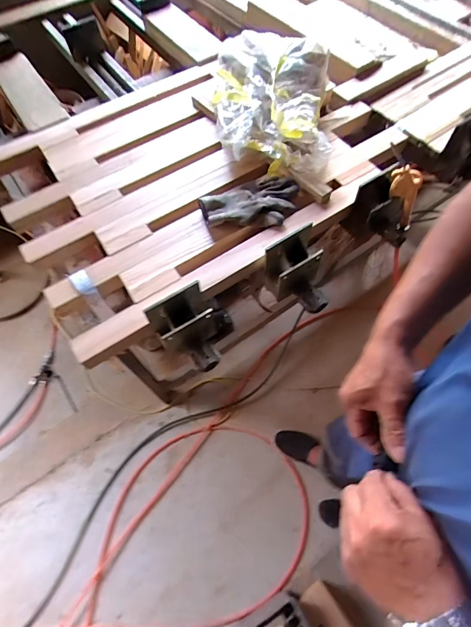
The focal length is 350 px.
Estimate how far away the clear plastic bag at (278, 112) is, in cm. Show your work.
Edge pixels: (272, 32), (272, 160)
Actual size ~ 27.4 cm
Apparent size = 160 - 32 = 128 px
Distance = focal length * actual size / apparent size = 350 * 27.4 / 128 = 74.9 cm
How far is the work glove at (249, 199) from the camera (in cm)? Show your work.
Edge pixels: (198, 204), (295, 204)
Actual size ~ 19.9 cm
Apparent size = 295 - 198 = 97 px
Distance = focal length * actual size / apparent size = 350 * 19.9 / 97 = 71.8 cm
